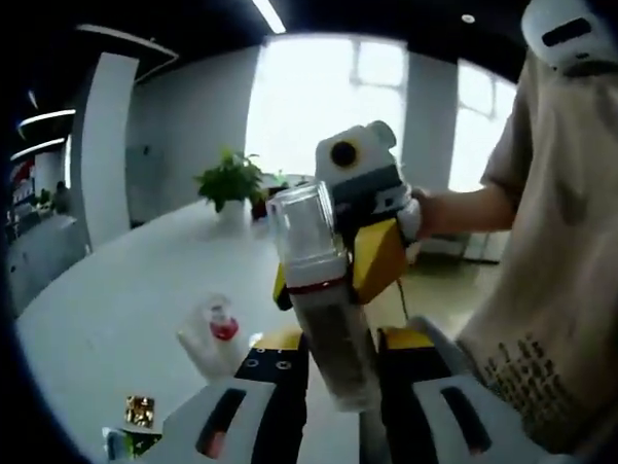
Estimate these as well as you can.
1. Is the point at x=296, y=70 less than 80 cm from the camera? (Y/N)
N
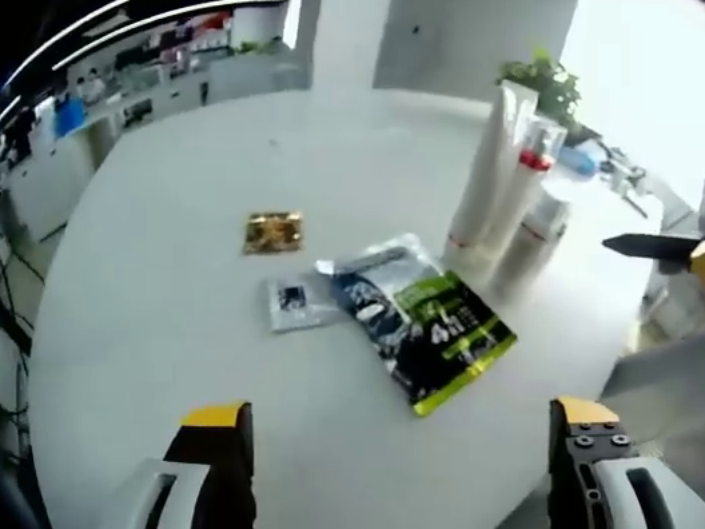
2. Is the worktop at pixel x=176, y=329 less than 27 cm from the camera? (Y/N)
Y
